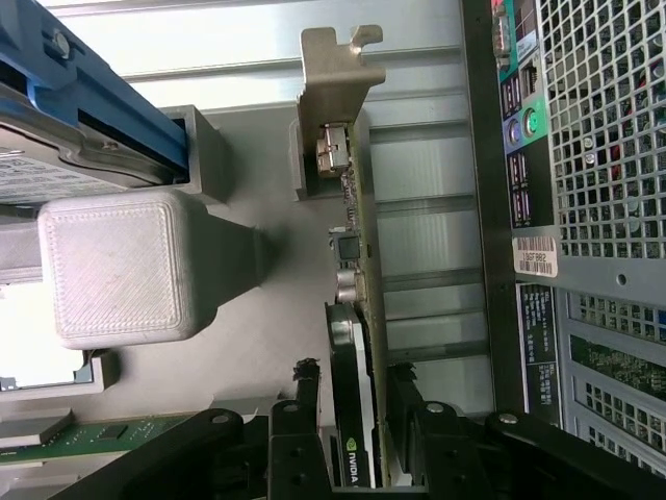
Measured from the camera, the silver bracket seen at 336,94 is four inches away.
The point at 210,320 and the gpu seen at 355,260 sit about three inches from each other.
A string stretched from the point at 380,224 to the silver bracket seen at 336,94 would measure five inches.
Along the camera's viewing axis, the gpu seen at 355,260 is six inches out.
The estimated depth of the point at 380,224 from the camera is nine inches.
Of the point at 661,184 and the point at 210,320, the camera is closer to the point at 210,320.
